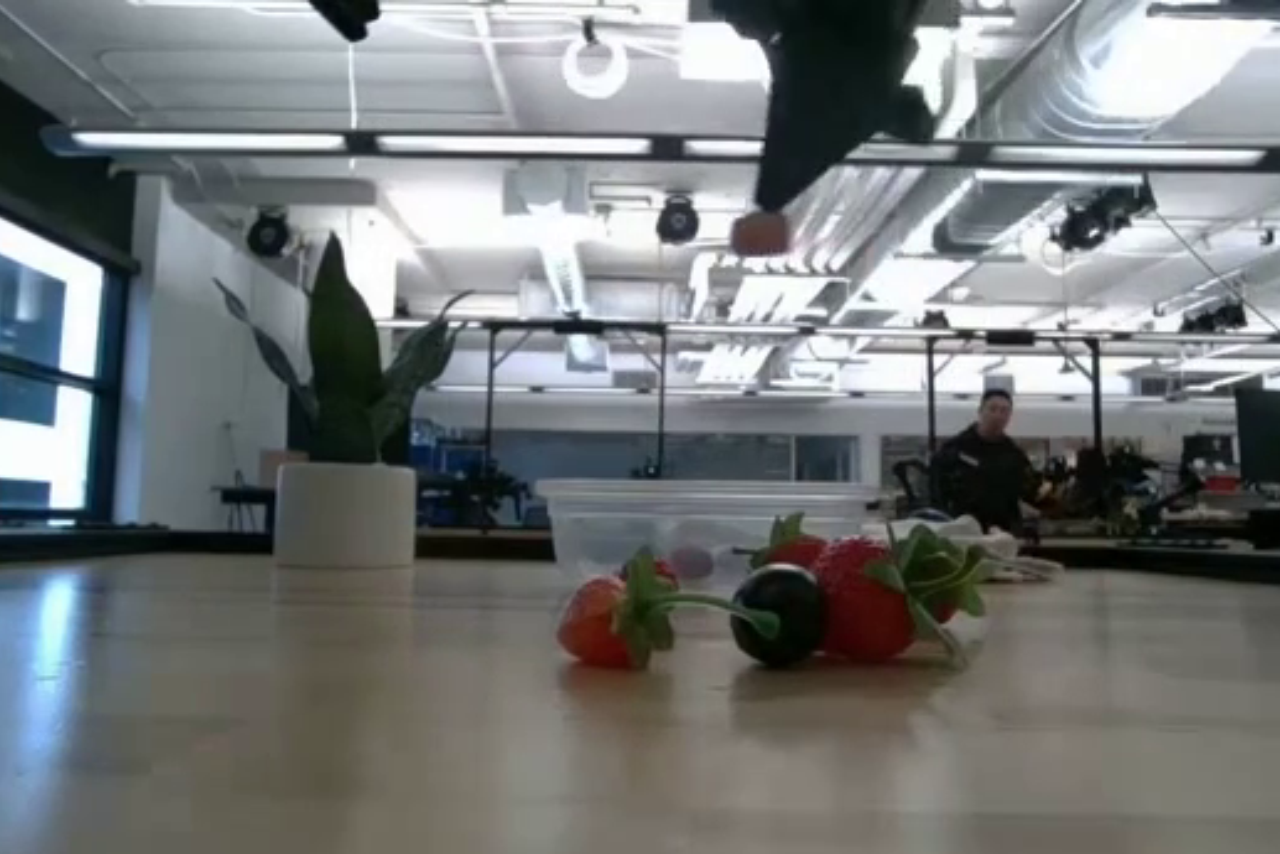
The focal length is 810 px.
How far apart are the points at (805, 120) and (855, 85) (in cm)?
3.0
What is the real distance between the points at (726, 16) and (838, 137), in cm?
9.9
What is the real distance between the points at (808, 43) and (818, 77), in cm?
2.0
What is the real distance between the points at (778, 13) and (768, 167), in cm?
9.0
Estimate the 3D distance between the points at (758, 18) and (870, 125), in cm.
9.1
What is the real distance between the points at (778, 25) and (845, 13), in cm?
11.9
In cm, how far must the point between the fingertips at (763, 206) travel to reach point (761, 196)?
0.6
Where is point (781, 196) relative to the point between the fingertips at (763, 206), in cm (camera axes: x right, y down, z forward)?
0.8, -0.3, -0.8
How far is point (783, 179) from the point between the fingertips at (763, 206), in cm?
1.9
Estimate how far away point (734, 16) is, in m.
0.441
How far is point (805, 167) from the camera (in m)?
0.408
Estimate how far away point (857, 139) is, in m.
0.416
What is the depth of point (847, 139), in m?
0.410
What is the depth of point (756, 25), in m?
0.449
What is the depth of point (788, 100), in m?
0.405
